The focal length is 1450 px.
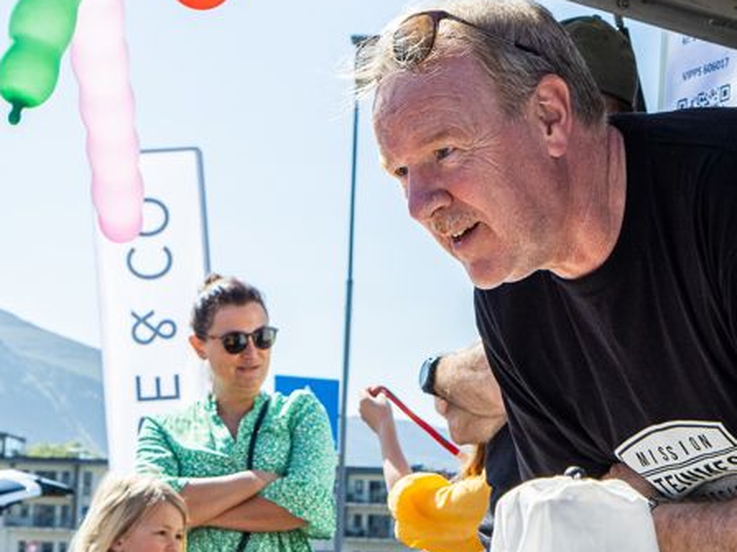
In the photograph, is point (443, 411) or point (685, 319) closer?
point (685, 319)

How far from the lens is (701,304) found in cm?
178

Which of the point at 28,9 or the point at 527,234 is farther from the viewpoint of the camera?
the point at 28,9

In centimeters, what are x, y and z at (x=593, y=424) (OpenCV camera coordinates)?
(31, 20, 199)

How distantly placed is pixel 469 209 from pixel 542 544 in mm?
749

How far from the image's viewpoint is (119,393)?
21.6ft

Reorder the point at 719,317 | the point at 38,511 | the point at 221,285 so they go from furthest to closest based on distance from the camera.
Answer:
1. the point at 38,511
2. the point at 221,285
3. the point at 719,317

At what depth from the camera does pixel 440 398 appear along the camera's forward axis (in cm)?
316

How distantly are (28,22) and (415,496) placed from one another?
1350mm

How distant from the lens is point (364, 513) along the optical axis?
2432 inches

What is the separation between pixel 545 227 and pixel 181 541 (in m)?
2.01

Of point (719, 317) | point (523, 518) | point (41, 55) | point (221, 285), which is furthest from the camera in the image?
point (221, 285)

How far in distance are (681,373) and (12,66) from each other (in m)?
1.36

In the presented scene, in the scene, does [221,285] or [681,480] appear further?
[221,285]

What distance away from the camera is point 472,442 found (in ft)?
10.5

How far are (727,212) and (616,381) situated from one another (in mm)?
323

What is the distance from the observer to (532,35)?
6.22ft

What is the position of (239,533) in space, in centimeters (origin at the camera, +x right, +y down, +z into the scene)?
(-33, 66, 372)

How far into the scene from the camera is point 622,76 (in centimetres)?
269

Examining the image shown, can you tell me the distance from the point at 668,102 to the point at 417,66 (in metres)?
1.90

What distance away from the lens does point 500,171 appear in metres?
1.83

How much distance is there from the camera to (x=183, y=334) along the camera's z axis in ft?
22.2

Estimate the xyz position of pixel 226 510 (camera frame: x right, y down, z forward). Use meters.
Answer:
(-0.36, 0.59, 3.66)
